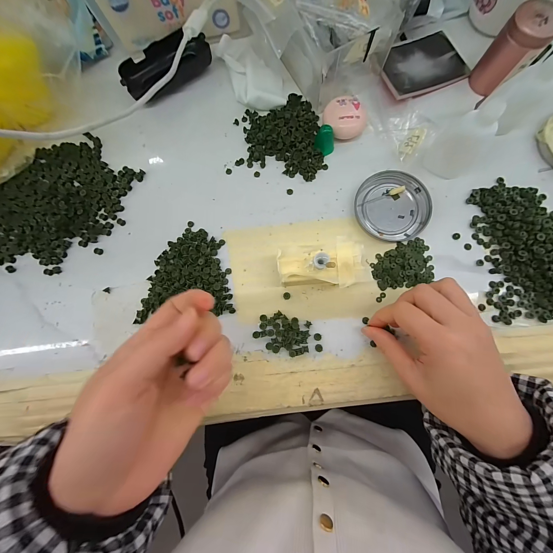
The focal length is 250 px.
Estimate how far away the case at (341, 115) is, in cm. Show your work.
Opposite edges: (344, 95), (344, 140)
Actual size ~ 5.1 cm
Size in the image = 140 - 95 = 45 px
Depth = focal length * actual size / size in the image = 250 * 5.1 / 45 = 28.3 cm
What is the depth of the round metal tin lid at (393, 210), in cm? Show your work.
Opposite edges: (354, 206), (432, 206)
Actual size ~ 8.6 cm
Size in the image = 432 - 354 = 78 px
Depth = focal length * actual size / size in the image = 250 * 8.6 / 78 = 27.6 cm
